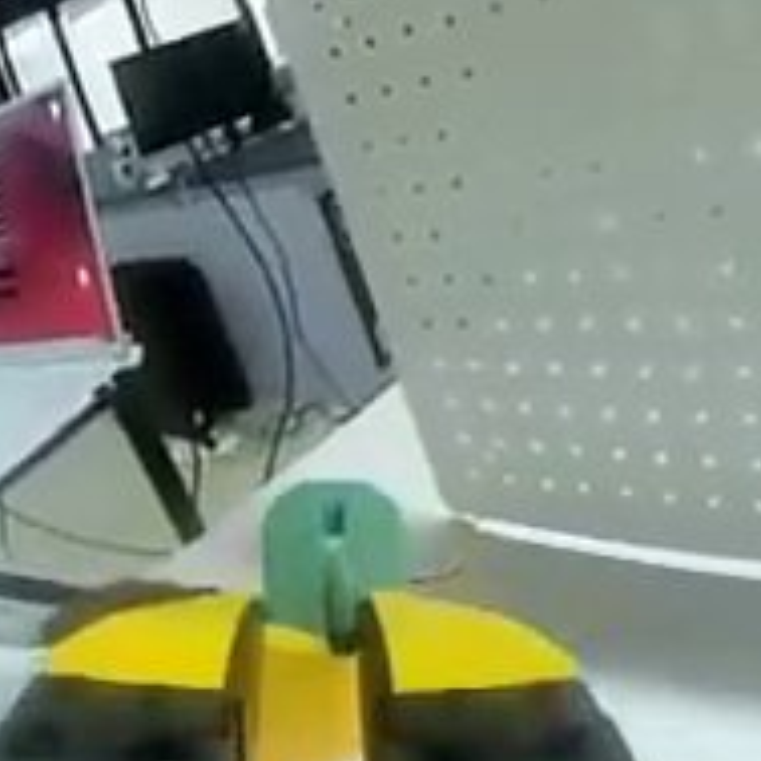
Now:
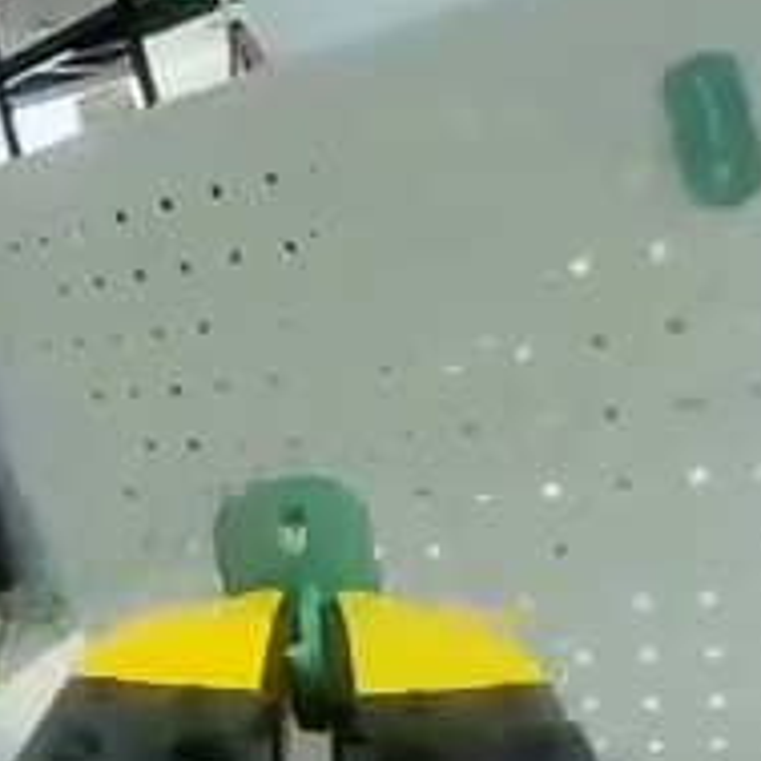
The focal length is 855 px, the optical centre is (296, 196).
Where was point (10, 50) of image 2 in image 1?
out of view
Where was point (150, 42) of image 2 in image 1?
out of view
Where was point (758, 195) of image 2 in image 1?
out of view
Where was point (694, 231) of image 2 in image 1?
out of view
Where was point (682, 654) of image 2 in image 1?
out of view
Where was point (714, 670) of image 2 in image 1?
out of view
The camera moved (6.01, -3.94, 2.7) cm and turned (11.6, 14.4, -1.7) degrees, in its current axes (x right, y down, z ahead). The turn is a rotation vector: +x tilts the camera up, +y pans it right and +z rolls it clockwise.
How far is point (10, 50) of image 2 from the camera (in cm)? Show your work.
Same point in image 1: out of view, so can't triangulate
Depth by eye ≈ 477.7 cm
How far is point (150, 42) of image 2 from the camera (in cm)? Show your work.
Same point in image 1: out of view, so can't triangulate
Depth by eye ≈ 425.2 cm
